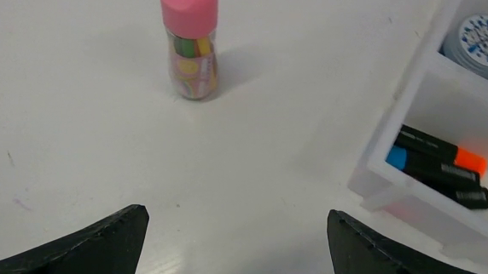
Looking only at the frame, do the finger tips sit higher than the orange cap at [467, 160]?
No.

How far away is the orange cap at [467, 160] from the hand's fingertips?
29.4 cm from the fingertips.

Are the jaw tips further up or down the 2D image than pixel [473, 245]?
The jaw tips are further up in the 2D image.

